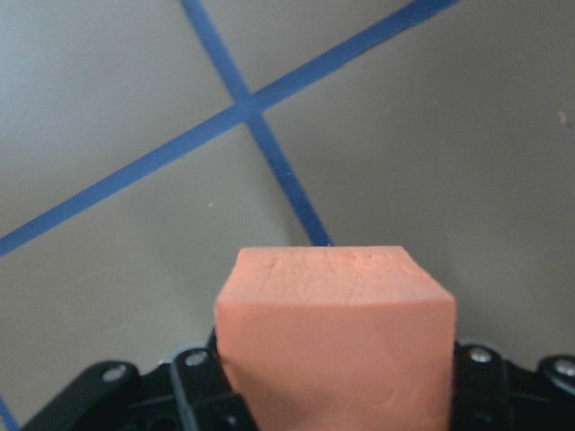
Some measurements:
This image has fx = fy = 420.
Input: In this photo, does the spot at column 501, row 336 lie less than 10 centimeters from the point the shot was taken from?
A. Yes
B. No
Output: B
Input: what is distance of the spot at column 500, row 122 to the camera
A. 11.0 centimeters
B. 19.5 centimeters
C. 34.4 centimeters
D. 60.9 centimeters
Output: B
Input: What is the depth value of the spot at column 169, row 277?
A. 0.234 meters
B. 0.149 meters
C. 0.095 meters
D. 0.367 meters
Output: A
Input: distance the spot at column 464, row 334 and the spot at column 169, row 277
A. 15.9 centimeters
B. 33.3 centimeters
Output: A
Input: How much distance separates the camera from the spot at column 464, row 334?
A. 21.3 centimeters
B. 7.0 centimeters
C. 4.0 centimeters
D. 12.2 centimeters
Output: A
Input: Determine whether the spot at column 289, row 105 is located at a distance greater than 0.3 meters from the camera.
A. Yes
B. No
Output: B
